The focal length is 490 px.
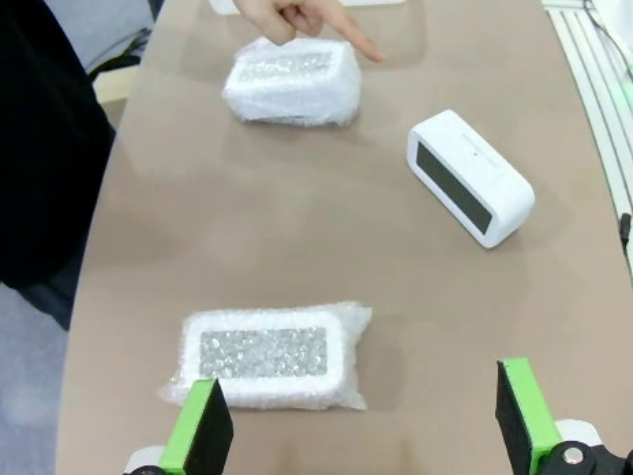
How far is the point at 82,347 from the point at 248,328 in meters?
0.213

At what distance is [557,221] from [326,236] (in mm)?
244

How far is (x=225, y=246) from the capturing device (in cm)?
51.8

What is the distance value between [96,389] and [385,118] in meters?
0.441

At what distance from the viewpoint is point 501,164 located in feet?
1.437

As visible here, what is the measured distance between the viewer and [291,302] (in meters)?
0.481

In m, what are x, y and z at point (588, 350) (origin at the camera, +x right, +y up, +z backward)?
(0.259, -0.108, -0.416)

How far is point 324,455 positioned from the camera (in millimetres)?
412

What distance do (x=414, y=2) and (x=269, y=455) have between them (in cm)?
61.6

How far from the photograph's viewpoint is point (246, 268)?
0.504m

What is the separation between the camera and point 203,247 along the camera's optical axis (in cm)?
52.1

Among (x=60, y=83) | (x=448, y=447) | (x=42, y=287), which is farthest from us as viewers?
(x=42, y=287)

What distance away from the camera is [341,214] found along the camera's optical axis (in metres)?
0.517

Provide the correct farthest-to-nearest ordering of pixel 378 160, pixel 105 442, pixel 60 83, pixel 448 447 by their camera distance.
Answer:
pixel 60 83 → pixel 378 160 → pixel 105 442 → pixel 448 447

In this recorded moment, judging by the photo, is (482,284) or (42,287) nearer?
(482,284)

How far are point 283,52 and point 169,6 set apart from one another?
0.314 metres

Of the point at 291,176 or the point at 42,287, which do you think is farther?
the point at 42,287

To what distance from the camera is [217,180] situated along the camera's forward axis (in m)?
0.558

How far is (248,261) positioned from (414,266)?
0.167 m

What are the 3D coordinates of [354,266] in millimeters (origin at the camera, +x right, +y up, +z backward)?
(37, -29, -489)

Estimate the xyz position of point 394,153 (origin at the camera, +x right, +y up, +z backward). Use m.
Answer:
(0.087, 0.094, -0.542)

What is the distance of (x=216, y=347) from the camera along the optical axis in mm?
411

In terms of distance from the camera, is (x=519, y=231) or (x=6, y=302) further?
(x=6, y=302)
